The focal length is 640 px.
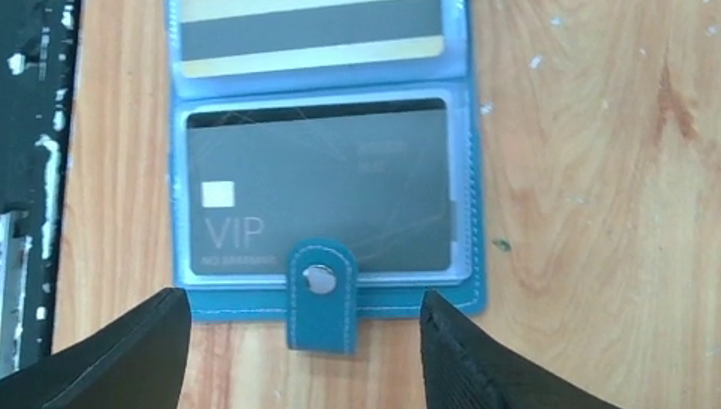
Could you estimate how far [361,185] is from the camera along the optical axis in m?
0.204

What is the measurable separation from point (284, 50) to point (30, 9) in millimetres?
105

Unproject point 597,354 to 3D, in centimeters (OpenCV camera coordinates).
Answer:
(7.4, 4.7, 20.3)

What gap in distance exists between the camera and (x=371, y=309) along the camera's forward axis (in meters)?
0.205

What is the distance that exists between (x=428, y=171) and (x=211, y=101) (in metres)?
0.074

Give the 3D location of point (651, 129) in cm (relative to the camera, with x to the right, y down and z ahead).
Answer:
(9.0, -2.3, 20.4)

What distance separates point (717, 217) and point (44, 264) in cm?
22.6

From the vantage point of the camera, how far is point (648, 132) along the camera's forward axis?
0.671 feet

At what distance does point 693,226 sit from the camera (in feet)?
0.661

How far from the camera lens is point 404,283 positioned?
20.2cm

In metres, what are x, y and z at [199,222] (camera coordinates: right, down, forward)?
(-0.054, 0.006, 0.211)

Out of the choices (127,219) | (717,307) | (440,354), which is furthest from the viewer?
(127,219)

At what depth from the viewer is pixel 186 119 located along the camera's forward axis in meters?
0.212

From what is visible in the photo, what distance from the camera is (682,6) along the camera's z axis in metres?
0.205

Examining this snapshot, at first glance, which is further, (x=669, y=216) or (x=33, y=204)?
(x=33, y=204)

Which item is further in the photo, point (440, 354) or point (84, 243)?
point (84, 243)

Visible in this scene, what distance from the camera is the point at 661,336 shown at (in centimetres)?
20.1

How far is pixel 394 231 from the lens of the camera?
0.665 ft

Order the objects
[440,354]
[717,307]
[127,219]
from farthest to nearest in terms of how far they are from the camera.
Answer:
1. [127,219]
2. [717,307]
3. [440,354]

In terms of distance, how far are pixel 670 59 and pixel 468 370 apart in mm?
151

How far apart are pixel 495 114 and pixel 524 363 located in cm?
12.2

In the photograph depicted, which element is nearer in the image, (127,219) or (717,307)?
(717,307)

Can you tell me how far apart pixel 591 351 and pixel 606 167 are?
0.058 metres
